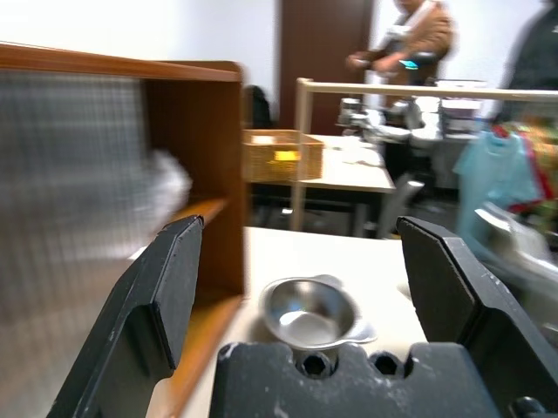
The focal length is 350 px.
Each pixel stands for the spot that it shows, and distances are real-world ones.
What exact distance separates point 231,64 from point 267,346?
1.322 feet

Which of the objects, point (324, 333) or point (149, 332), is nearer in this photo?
point (149, 332)

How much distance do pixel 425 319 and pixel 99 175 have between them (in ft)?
0.655

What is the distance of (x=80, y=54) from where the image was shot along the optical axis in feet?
0.609

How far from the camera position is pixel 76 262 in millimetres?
203

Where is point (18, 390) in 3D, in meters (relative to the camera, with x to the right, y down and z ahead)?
(-0.147, 0.102, 0.193)

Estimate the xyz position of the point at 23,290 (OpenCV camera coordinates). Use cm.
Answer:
(-13.3, 4.1, 17.7)

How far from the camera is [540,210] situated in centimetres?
81.6

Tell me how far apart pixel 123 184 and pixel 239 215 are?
9.50 inches

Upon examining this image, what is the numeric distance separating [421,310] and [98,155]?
199 millimetres

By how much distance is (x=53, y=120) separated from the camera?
0.577 ft

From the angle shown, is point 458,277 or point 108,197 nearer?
point 458,277

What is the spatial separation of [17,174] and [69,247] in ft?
0.176

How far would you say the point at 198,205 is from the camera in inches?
16.04

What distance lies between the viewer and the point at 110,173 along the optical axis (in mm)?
222

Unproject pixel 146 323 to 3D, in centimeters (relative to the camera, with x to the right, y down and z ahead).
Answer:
(-2.7, 2.3, 7.0)

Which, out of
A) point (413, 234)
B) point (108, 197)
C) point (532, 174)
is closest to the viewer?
point (413, 234)

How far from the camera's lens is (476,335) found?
0.073m

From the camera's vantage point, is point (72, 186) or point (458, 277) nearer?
point (458, 277)

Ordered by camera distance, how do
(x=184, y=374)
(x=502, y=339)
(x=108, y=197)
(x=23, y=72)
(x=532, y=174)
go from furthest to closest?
(x=532, y=174), (x=184, y=374), (x=108, y=197), (x=23, y=72), (x=502, y=339)

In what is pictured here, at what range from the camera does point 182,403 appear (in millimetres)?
317

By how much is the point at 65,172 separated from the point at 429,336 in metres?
0.191

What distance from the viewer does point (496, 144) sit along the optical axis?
35.10 inches
